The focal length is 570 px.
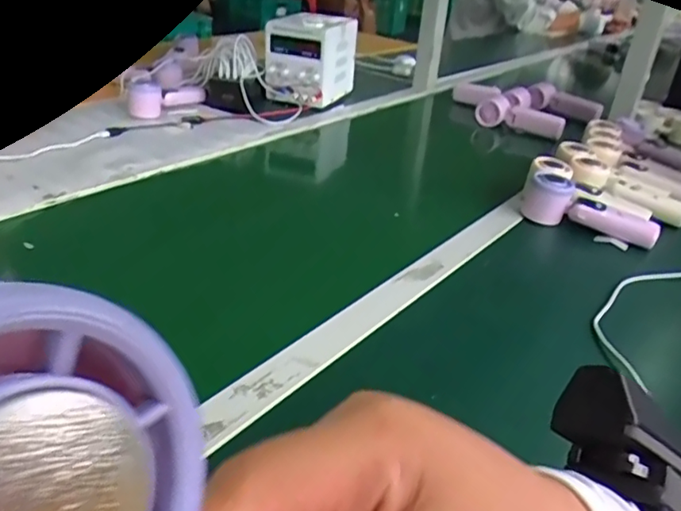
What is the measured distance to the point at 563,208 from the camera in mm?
752

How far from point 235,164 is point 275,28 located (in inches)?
10.99

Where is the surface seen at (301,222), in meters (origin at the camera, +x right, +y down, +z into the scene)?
(-0.086, -0.072, 1.259)

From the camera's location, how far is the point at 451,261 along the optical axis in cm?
65.2

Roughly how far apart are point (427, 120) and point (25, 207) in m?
1.011

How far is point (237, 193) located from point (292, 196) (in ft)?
0.384

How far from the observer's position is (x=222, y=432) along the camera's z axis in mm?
417

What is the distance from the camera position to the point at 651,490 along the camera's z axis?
0.200 meters

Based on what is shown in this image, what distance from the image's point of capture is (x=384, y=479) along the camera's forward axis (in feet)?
0.447

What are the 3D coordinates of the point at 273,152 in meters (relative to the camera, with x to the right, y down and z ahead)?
(-0.145, -0.222, 1.235)

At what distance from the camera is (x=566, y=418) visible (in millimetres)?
222

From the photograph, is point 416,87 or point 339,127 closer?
point 339,127

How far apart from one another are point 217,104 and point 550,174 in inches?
25.36

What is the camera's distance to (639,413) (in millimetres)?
203

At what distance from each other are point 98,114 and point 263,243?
428 mm

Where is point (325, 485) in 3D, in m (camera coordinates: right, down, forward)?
(-0.004, 0.053, 0.133)

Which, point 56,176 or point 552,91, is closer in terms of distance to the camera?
point 56,176

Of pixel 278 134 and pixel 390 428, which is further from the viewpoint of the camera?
pixel 278 134

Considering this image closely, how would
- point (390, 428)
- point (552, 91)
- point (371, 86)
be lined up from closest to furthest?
point (390, 428), point (552, 91), point (371, 86)

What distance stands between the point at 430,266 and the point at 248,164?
2.166 feet

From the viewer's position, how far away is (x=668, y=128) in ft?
3.937

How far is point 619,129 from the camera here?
103.5 centimetres

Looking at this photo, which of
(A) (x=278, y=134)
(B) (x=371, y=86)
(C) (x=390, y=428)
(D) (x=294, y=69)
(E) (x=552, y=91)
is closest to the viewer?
(C) (x=390, y=428)
